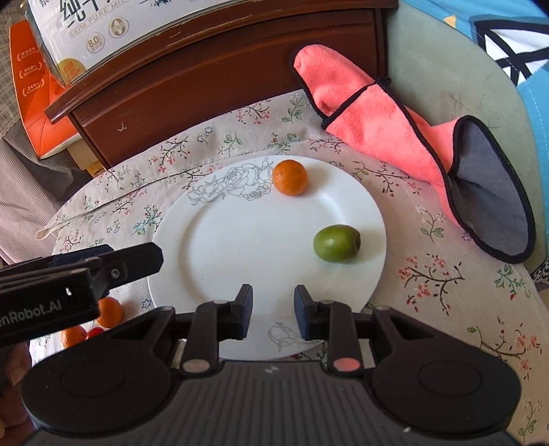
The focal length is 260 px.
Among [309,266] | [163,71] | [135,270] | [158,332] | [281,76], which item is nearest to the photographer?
[158,332]

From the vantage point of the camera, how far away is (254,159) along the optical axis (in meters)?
0.273

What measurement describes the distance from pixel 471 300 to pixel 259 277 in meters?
0.170

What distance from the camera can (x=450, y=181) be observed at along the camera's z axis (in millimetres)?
199

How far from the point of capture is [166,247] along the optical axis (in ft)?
0.734

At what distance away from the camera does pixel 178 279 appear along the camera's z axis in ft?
0.667

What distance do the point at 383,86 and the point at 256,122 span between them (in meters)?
0.160

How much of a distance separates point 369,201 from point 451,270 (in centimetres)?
9.1

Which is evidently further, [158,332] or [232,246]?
[232,246]

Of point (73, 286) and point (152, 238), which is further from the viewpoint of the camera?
point (152, 238)

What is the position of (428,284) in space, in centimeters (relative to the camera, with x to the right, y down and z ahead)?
(11.8, 3.9, 16.3)

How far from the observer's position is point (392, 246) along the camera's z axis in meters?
0.193

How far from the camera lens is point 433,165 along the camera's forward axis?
7.54 inches

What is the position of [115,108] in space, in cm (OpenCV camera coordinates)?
(-21.0, -16.6, 26.9)

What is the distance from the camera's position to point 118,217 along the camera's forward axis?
0.299 metres

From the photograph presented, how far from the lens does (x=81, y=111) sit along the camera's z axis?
253 mm

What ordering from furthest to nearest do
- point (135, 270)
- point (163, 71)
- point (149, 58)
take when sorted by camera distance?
1. point (163, 71)
2. point (149, 58)
3. point (135, 270)

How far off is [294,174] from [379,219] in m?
0.086

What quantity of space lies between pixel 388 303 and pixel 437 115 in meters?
0.229

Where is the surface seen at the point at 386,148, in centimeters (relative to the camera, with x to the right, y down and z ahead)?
(12.2, -8.7, 24.1)

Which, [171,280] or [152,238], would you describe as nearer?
[171,280]

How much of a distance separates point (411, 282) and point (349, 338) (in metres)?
0.128

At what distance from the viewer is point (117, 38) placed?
0.224 metres
